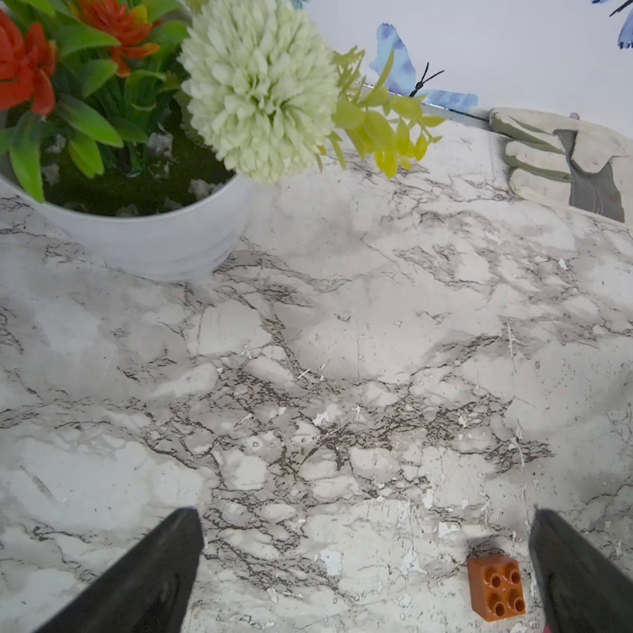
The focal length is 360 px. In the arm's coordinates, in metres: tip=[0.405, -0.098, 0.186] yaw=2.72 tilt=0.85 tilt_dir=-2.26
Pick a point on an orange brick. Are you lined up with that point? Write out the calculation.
Orange brick: pixel (494, 574)
Spot straight below the gripper: (289, 483)
Gap right in the image ≈ 0.144 m
Gap up in the image ≈ -0.058 m
Image right, in the arm's axes = (cos(yaw), sin(yaw)) = (cos(2.72), sin(2.72)) = (-0.912, 0.409)
Image up, in the arm's axes = (-sin(yaw), cos(yaw)) = (-0.409, -0.912)
Move = gap right * image right + gap up * image up = 0.144 * (-0.912, 0.409) + (-0.058) * (-0.409, -0.912) = (-0.108, 0.112) m
New position = tip + move = (0.405, -0.098) + (-0.108, 0.112) = (0.297, 0.014) m
Length of the move = sqrt((-0.108)^2 + 0.112^2) = 0.156 m
Lined up (within 0.02 m)? 0.156 >= 0.02, so no
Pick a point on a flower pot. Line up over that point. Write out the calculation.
Flower pot: pixel (166, 247)
Spot straight below the gripper: (289, 483)
Gap right in the image ≈ -0.079 m
Gap up in the image ≈ 0.113 m
Image right, in the arm's axes = (cos(yaw), sin(yaw)) = (cos(2.72), sin(2.72)) = (-0.912, 0.409)
Image up, in the arm's axes = (-sin(yaw), cos(yaw)) = (-0.409, -0.912)
Move = gap right * image right + gap up * image up = -0.079 * (-0.912, 0.409) + 0.113 * (-0.409, -0.912) = (0.026, -0.135) m
New position = tip + move = (0.405, -0.098) + (0.026, -0.135) = (0.431, -0.233) m
Length of the move = sqrt(0.026^2 + (-0.135)^2) = 0.137 m
Lined up already (within 0.02 m)? 0.137 >= 0.02, so no
